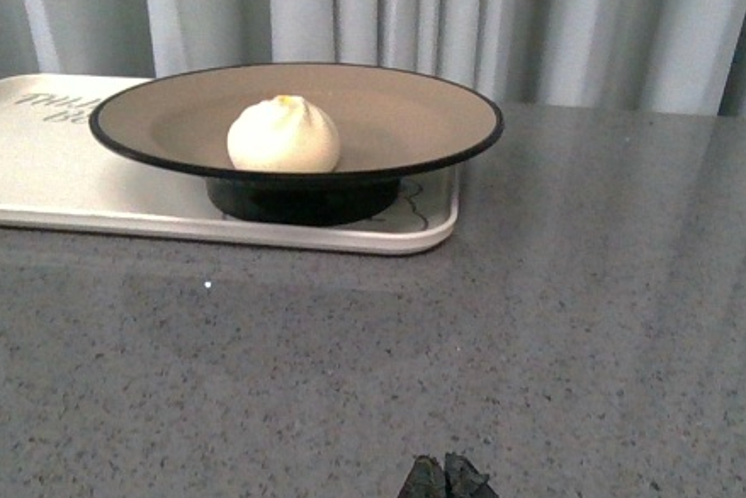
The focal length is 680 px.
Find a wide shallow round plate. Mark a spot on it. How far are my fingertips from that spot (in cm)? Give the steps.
Where the fingertips would meet: pixel (424, 473), depth ≈ 10.0 cm
Wide shallow round plate: pixel (401, 121), depth ≈ 43.2 cm
Forward = object depth - fingertip depth = 43.2 - 10.0 = 33.2 cm
Right of the fingertips ≈ 1.2 cm
Down from the fingertips ≈ -15.0 cm
Distance = √(forward² + right² + down²) = √(33.2² + 1.2² + (-15.0)²) = 36.5 cm
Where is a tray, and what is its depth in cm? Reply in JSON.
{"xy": [5, 155], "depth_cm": 46.4}
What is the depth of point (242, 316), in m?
0.293
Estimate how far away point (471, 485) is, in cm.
8.9
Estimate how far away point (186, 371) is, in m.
0.259
